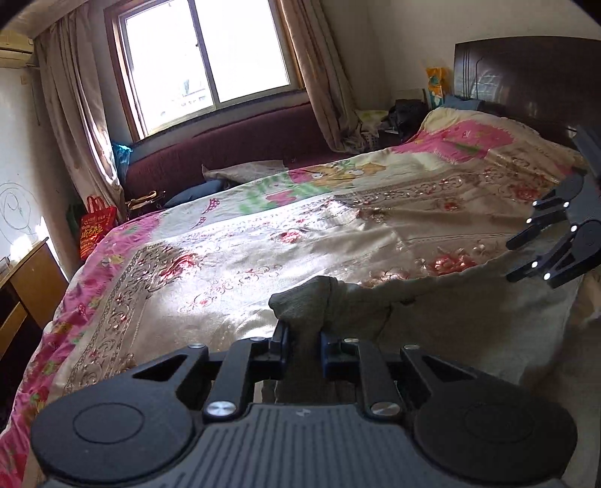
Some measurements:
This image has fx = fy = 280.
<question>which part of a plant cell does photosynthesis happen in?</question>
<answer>the chloroplasts</answer>
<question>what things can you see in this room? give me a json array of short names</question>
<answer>["bed", "floral bedspread", "grey cloth", "window", "curtains", "maroon padded bench", "red bag", "dark headboard", "wooden furniture", "air conditioner"]</answer>
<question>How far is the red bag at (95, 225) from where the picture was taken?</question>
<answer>1.65 metres</answer>
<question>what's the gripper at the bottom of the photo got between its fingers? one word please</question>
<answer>cloth</answer>
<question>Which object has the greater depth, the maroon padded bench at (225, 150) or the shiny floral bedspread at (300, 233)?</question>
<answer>the maroon padded bench</answer>
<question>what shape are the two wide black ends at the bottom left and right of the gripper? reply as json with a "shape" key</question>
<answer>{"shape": "round"}</answer>
